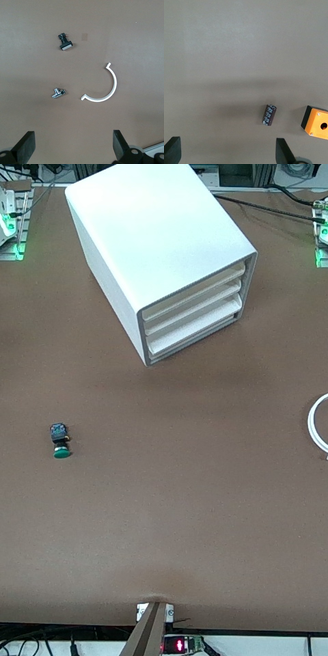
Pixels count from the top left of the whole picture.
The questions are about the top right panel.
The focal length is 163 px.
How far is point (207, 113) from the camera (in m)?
0.527
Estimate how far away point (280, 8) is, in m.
0.481
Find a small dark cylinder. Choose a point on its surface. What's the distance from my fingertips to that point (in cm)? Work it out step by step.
Where the fingertips would meet: pixel (229, 141), depth: about 16.4 cm
Small dark cylinder: pixel (269, 115), depth: about 51.1 cm
Ahead = object depth - fingertip depth = 51.1 - 16.4 = 34.7 cm
Right of the fingertips: about 10.3 cm
Down from the fingertips: about 4.2 cm
Total distance = sqrt(ahead^2 + right^2 + down^2) = sqrt(34.7^2 + 10.3^2 + 4.2^2) = 36.4 cm
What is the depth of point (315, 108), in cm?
52.0
